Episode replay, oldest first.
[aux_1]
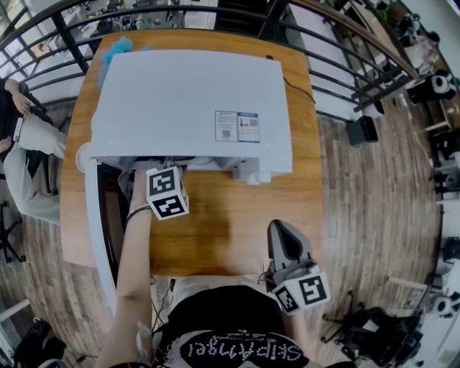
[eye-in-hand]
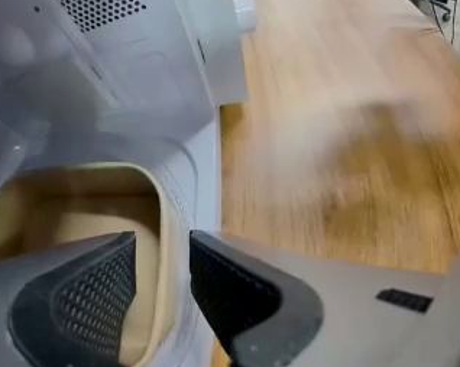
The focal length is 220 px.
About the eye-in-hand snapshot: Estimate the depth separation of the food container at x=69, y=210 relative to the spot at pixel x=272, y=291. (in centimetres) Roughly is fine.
Around 7 cm, I think.

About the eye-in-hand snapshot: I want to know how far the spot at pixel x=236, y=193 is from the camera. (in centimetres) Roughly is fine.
21 cm from the camera.

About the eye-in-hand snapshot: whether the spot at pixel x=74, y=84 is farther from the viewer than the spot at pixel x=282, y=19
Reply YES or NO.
NO.

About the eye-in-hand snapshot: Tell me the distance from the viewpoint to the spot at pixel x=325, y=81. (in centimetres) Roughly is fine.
24 cm, roughly.

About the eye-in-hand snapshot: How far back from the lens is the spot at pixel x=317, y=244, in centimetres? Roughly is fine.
Its depth is about 19 cm.

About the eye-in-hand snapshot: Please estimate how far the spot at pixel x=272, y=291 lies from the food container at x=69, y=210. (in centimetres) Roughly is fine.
The distance is about 14 cm.

